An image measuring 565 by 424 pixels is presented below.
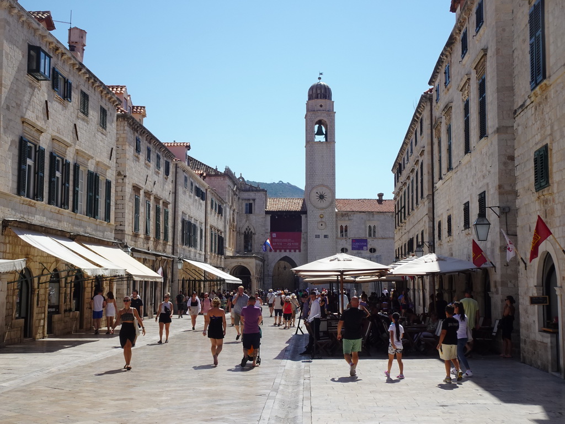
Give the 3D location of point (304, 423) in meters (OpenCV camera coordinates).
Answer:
(0.28, 2.72, 8.17)

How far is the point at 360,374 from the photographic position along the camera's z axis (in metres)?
12.7

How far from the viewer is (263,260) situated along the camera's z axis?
238 feet

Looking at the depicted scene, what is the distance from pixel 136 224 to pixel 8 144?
12.4 m

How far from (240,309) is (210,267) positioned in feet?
58.9

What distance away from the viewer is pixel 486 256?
1709 centimetres

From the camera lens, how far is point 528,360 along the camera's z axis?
45.4ft

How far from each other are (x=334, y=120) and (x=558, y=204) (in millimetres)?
64690

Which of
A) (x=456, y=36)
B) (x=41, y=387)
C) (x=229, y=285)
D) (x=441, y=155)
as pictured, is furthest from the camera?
(x=229, y=285)

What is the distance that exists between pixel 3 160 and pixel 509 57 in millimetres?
13144

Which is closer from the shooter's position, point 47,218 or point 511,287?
point 511,287

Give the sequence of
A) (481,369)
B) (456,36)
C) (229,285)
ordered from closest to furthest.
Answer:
1. (481,369)
2. (456,36)
3. (229,285)

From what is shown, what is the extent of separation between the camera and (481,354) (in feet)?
52.3

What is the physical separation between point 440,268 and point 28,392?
11.2 metres

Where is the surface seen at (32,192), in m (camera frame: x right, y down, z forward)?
(-7.11, -0.54, 18.11)

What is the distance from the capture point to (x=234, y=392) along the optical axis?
10.4 m

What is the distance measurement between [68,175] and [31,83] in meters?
3.55

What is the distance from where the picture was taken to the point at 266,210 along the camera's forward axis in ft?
257

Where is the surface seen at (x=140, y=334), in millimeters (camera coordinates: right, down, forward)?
(-5151, 4451, 23062)

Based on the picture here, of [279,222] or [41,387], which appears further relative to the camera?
[279,222]

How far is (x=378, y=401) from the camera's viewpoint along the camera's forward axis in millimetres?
9664

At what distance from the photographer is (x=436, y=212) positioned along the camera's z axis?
2636 centimetres

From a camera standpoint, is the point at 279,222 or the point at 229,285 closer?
the point at 229,285
